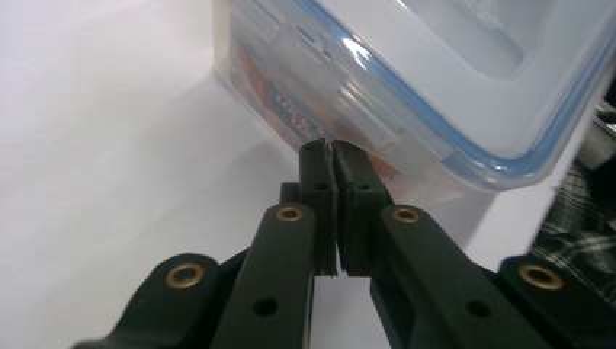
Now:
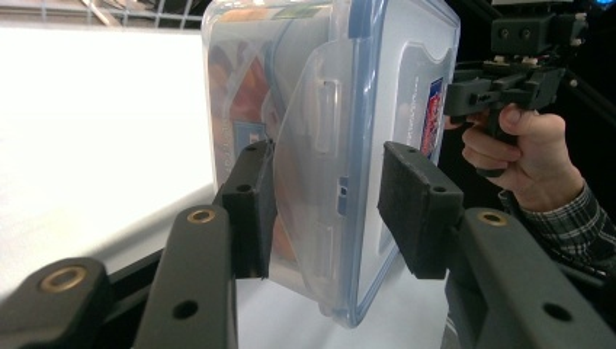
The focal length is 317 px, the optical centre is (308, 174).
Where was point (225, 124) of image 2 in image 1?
moved
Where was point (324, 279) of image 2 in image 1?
moved
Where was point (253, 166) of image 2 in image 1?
on the gripper
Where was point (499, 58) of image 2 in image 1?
out of view
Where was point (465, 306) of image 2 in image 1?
on the gripper
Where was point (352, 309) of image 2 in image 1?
moved
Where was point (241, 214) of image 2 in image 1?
on the gripper
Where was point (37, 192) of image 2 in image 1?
out of view
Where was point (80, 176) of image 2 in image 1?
out of view
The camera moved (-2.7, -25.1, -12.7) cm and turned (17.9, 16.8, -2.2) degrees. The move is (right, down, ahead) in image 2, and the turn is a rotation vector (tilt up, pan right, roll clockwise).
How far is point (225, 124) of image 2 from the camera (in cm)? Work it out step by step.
In image 1: it moved, so can't triangulate
Estimated depth ~ 16.6 cm
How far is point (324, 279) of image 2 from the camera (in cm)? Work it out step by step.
In image 1: it moved, so can't triangulate
Estimated depth ~ 15.1 cm
